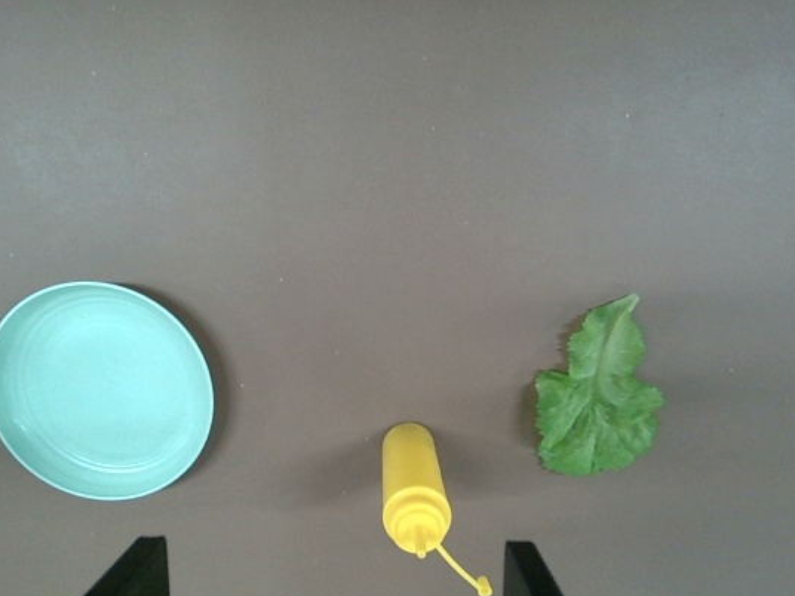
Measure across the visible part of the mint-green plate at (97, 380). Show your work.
Physical size ≈ 19.6 cm
Opposite edges: (98, 283), (98, 498)
Size in the image = 498 - 283 = 215 px
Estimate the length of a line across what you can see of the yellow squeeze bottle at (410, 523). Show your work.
Physical size ≈ 4.6 cm
Opposite edges: (388, 532), (450, 508)
Size in the image = sqrt((450 - 388)^2 + (532 - 508)^2) = 66 px
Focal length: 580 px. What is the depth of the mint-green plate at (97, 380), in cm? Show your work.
Distance from the camera = focal length * physical size / size in the image = 580 * 19.6 / 215 = 52.9 cm
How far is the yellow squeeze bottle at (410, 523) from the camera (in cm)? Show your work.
Distance from the camera = focal length * physical size / size in the image = 580 * 4.6 / 66 = 40.4 cm
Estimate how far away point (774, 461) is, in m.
0.535
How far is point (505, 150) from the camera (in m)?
0.472
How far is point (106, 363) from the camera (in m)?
0.508
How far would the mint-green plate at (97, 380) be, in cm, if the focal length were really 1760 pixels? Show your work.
Distance from the camera = focal length * physical size / size in the image = 1760 * 19.6 / 215 = 160.4 cm
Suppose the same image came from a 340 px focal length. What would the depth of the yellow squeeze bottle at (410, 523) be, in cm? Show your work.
Distance from the camera = focal length * physical size / size in the image = 340 * 4.6 / 66 = 23.7 cm
